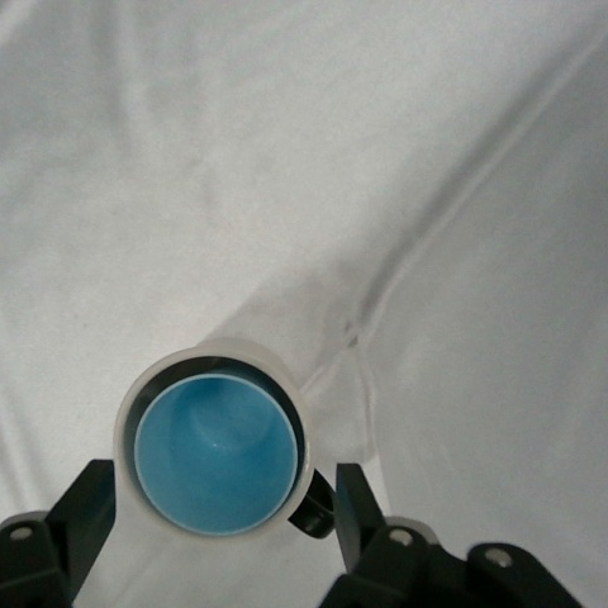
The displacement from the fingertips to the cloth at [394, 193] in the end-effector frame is 3.7 inches right, 4.8 inches up and 5.7 inches forward.
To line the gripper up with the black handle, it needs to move 1.6 inches right.
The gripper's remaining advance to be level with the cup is 4.2 inches.
